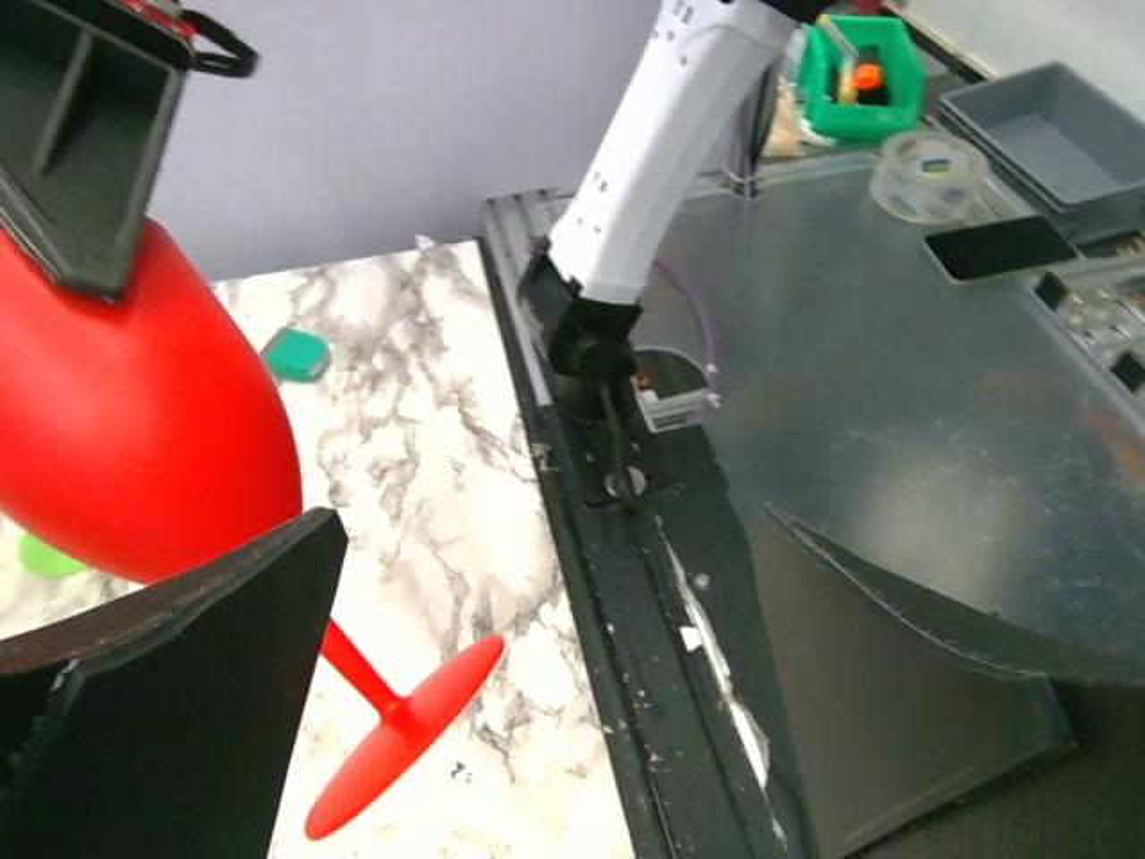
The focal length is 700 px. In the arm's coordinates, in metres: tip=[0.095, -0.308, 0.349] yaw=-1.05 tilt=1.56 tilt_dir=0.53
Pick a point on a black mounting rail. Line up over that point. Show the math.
Black mounting rail: at (627, 593)
Going straight down, the gripper lands at: (582, 835)
Error right in the picture ≈ 0.032 m
Error up in the picture ≈ 0.154 m
Picture right, in the arm's axes = (cos(yaw), sin(yaw)) = (cos(-1.05), sin(-1.05)) = (0.498, -0.867)
Picture up, in the arm's axes = (-sin(yaw), cos(yaw)) = (0.867, 0.498)
Move = error right · picture right + error up · picture up = 0.032 · (0.498, -0.867) + 0.154 · (0.867, 0.498) = (0.149, 0.049) m
New position = tip + move = (0.095, -0.308) + (0.149, 0.049) = (0.244, -0.259) m
Distance to move = √(0.149² + 0.049²) = 0.157 m
Lined up to begin with (within 0.02 m)? 0.157 ≥ 0.02, so no
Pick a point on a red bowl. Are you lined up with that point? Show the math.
Red bowl: at (126, 432)
Going straight down, the gripper lands at: (582, 835)
Error right in the picture ≈ -0.106 m
Error up in the picture ≈ 0.031 m
Picture right, in the arm's axes = (cos(yaw), sin(yaw)) = (cos(-1.05), sin(-1.05)) = (0.498, -0.867)
Picture up, in the arm's axes = (-sin(yaw), cos(yaw)) = (0.867, 0.498)
Move = error right · picture right + error up · picture up = -0.106 · (0.498, -0.867) + 0.031 · (0.867, 0.498) = (-0.026, 0.107) m
New position = tip + move = (0.095, -0.308) + (-0.026, 0.107) = (0.069, -0.201) m
Distance to move = √((-0.026)² + 0.107²) = 0.110 m
Lined up (within 0.02 m)? 0.110 ≥ 0.02, so no
